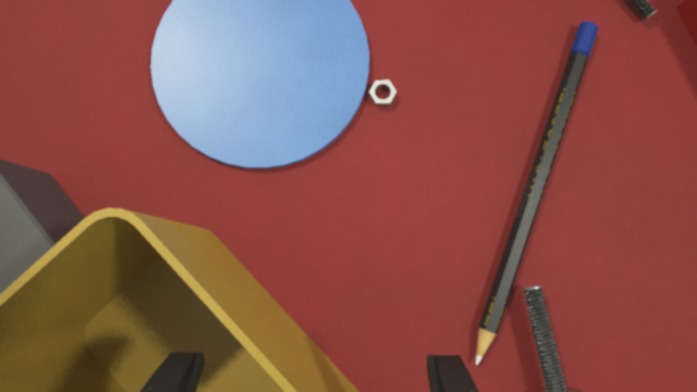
Looking down the gripper's axis, how far ahead of the tips is the nut? No need to be exact. Tell me briefly.
Answer: Close to 11 cm.
For alignment with the bolt @ <545, 341>, would you move the gripper left or right? Tell me briefly.
Answer: Right for the bolt @ <545, 341>.
Which way and how far, horizontally and vertically, to line the fingers up with the coaster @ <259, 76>? No need to be exact. Reply in plain English.
Answer: 3 cm left and 5 cm up in the end effector's frame.
